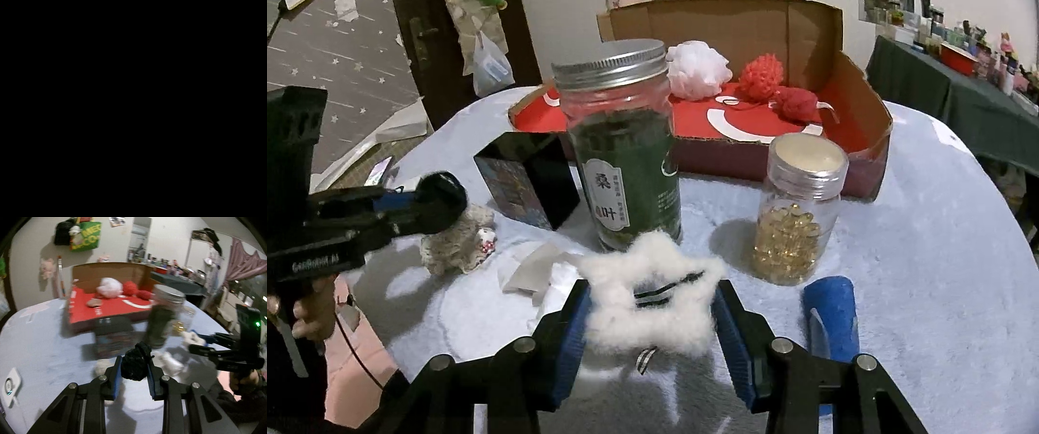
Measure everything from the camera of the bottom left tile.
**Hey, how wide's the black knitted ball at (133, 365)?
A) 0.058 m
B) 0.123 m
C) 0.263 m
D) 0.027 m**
D

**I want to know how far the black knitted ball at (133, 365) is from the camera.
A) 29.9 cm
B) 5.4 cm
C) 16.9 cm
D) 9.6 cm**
D

